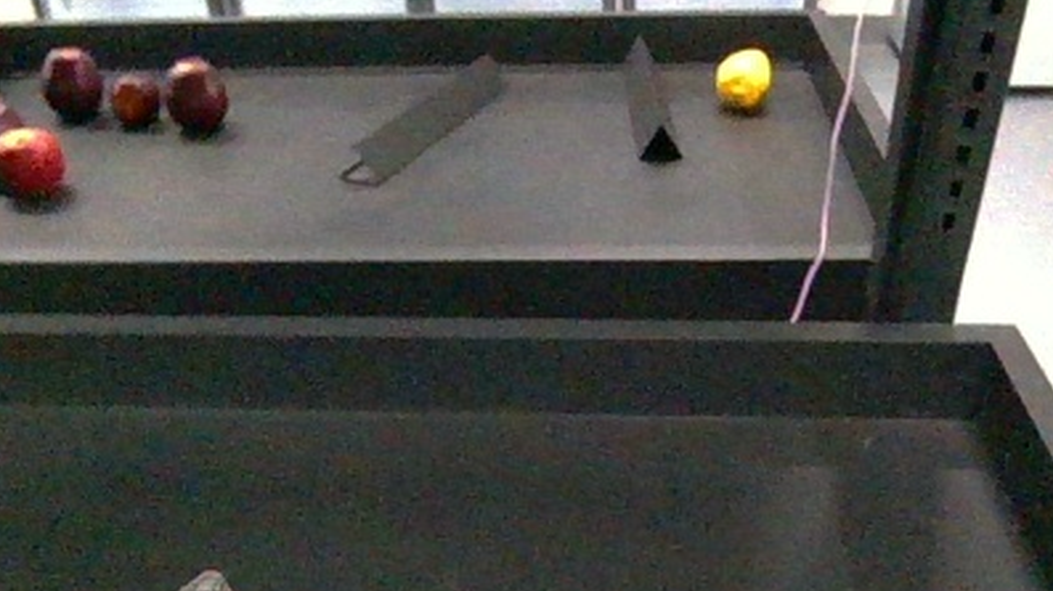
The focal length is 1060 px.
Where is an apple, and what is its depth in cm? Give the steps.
Pixel: (70, 78)
Endpoints: (72, 49), (72, 123)
Span in the image = 123 - 49 = 74 px
Actual span ≈ 9.5 cm
Depth = focal length × actual span / span in the image = 1060 × 9.5 / 74 = 136.1 cm
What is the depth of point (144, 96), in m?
1.362
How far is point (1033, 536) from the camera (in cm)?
68.3
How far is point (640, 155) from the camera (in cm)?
123.7
